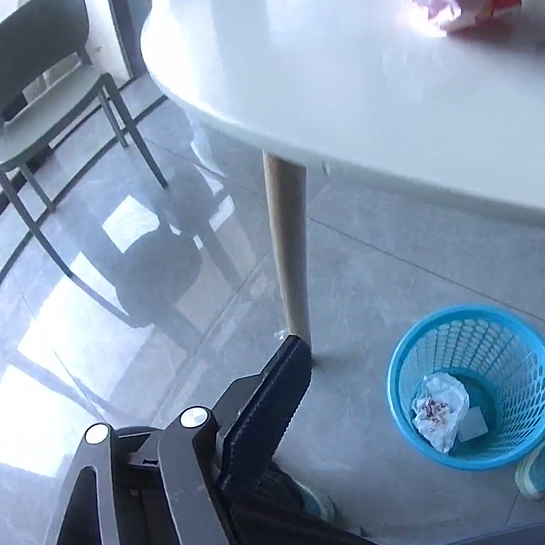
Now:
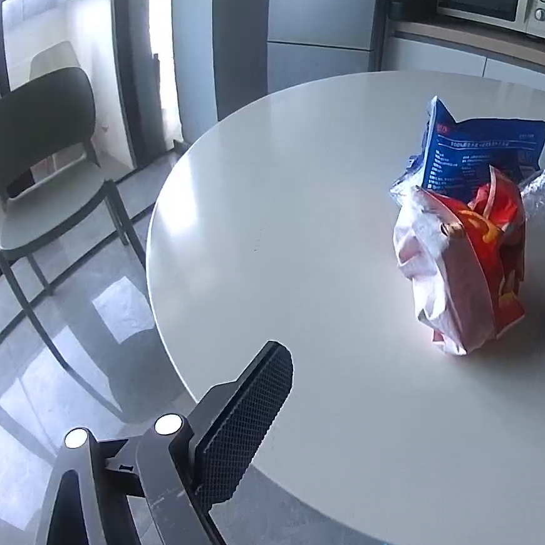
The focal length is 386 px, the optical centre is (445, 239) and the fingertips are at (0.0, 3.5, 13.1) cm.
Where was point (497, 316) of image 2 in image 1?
out of view
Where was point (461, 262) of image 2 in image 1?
out of view
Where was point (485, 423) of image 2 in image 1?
[490, 79]
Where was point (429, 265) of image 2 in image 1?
out of view
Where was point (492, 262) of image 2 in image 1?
out of view
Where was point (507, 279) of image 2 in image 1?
out of view
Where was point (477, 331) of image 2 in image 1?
out of view
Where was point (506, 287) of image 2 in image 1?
out of view
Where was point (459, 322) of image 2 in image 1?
out of view
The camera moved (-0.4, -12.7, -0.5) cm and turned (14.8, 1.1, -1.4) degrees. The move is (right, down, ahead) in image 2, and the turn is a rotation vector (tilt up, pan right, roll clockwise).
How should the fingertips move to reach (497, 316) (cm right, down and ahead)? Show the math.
In image 1: out of view, so can't triangulate
Depth by eye ≈ 21.2 cm
Right of the camera = (x - centre x) * depth / focal length = (497 - 445) * 21.2 / 386 = 2.9 cm
Down from the camera = (y - centre y) * depth / focal length = (316 - 239) * 21.2 / 386 = 4.2 cm
From the fingertips = (right, down, depth) - fingertips = (2.9, 4.2, 21.2) - (0.0, 3.5, 13.1) = (2.9, 0.7, 8.1) cm
Between the fingers? no
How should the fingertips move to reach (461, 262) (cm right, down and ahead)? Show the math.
In image 1: out of view, so can't triangulate
Depth by eye ≈ 20.0 cm
Right of the camera = (x - centre x) * depth / focal length = (461 - 445) * 20.0 / 386 = 0.8 cm
Down from the camera = (y - centre y) * depth / focal length = (262 - 239) * 20.0 / 386 = 1.2 cm
From the fingertips = (right, down, depth) - fingertips = (0.8, 1.2, 20.0) - (0.0, 3.5, 13.1) = (0.8, -2.3, 6.9) cm
Between the fingers? no
